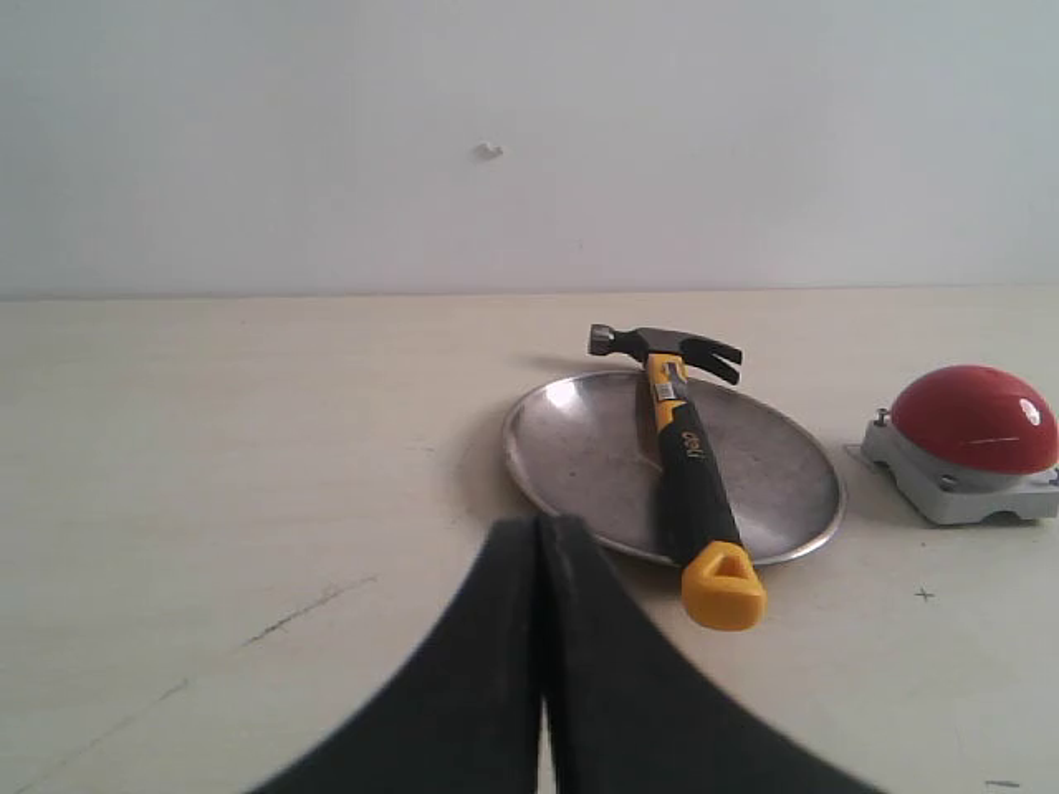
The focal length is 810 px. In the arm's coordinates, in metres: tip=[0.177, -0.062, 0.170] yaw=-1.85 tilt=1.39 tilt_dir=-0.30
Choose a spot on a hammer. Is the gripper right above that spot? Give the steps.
Hammer: pixel (687, 462)
Spot straight below the gripper: below the image
Offset right in the image ≈ 0.106 m
Offset up in the image ≈ 0.255 m
Image right, in the arm's axes = (cos(yaw), sin(yaw)) = (cos(-1.85), sin(-1.85)) = (-0.276, -0.961)
Image up, in the arm's axes = (-sin(yaw), cos(yaw)) = (0.961, -0.276)
Move = offset right × image right + offset up × image up = 0.106 × (-0.276, -0.961) + 0.255 × (0.961, -0.276) = (0.216, -0.172) m
New position = tip + move = (0.177, -0.062) + (0.216, -0.172) = (0.393, -0.234) m
Distance to move = √(0.216² + (-0.172)²) = 0.276 m
Lined up (within 0.02 m)? 0.276 ≥ 0.02, so no
